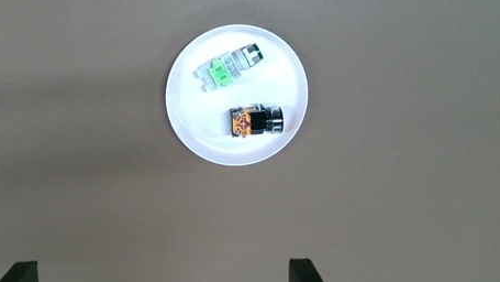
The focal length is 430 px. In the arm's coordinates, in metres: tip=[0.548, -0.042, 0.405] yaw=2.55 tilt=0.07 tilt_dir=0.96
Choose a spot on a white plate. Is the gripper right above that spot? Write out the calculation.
White plate: at (237, 94)
Where the gripper would land: (180, 101)
Error right in the picture ≈ 0.077 m
Error up in the picture ≈ 0.008 m
Picture right, in the arm's axes = (cos(yaw), sin(yaw)) = (cos(2.55), sin(2.55)) = (-0.830, 0.558)
Picture up, in the arm's axes = (-sin(yaw), cos(yaw)) = (-0.558, -0.830)
Move = error right · picture right + error up · picture up = 0.077 · (-0.830, 0.558) + 0.008 · (-0.558, -0.830) = (-0.068, 0.036) m
Target = tip + move = (0.548, -0.042) + (-0.068, 0.036) = (0.480, -0.006) m
Distance to move = √((-0.068)² + 0.036²) = 0.077 m
Lined up (within 0.02 m)? 0.077 ≥ 0.02, so no
